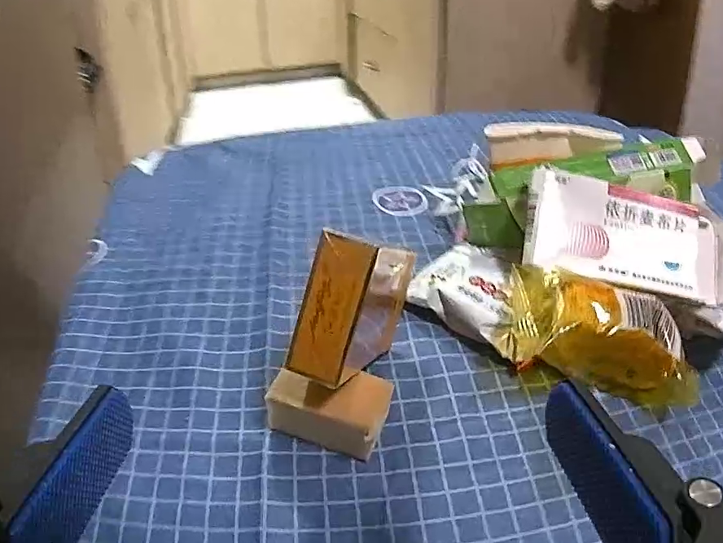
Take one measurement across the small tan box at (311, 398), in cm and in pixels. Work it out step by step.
True span ≈ 5.1 cm
Edges: (270, 385), (384, 423)
Span in pixels = √((384 − 270)² + (423 − 385)²) = 120 px
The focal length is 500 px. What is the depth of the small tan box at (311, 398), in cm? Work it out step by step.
Distance from the camera = focal length × true span / span in pixels = 500 × 5.1 / 120 = 21.2 cm
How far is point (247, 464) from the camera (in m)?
0.210
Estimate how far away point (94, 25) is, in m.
0.970
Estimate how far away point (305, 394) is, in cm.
20.7
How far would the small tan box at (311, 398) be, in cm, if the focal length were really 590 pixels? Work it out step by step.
Distance from the camera = focal length × true span / span in pixels = 590 × 5.1 / 120 = 25.1 cm
